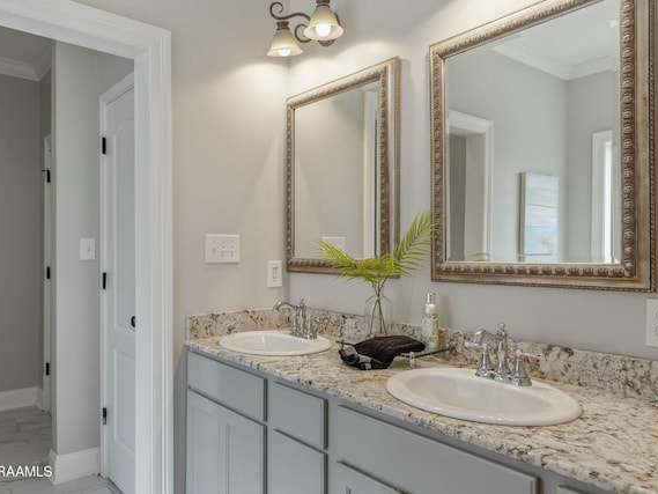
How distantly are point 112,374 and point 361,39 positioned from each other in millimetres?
2130

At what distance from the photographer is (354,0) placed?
80.5 inches

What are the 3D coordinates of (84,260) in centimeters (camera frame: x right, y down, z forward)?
(-142, 8, 279)

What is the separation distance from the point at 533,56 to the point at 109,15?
1492mm

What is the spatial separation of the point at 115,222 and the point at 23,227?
5.68 ft

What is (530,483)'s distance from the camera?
0.91m

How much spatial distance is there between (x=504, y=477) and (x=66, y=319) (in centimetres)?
255

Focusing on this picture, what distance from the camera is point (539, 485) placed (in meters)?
0.91

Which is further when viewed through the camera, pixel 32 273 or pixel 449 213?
pixel 32 273

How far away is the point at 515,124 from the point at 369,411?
3.23 ft

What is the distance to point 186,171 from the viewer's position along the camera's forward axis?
2.01 m

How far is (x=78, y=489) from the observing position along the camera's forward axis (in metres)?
2.56

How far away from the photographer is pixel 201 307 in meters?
2.06

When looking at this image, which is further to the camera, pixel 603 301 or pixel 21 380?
pixel 21 380

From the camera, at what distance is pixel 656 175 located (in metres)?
1.24

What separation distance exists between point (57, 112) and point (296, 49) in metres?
1.52

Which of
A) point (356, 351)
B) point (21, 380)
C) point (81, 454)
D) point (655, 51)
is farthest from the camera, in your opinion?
point (21, 380)

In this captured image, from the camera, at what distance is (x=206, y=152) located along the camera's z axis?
2.07 meters

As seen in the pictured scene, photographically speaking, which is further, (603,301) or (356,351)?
(356,351)

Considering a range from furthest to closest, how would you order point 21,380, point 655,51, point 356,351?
point 21,380 > point 356,351 > point 655,51

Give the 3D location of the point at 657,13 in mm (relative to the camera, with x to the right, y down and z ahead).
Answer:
(828, -589, 1241)

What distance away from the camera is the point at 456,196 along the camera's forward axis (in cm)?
168

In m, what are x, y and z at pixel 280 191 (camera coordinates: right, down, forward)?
(-0.24, -0.27, 2.33)
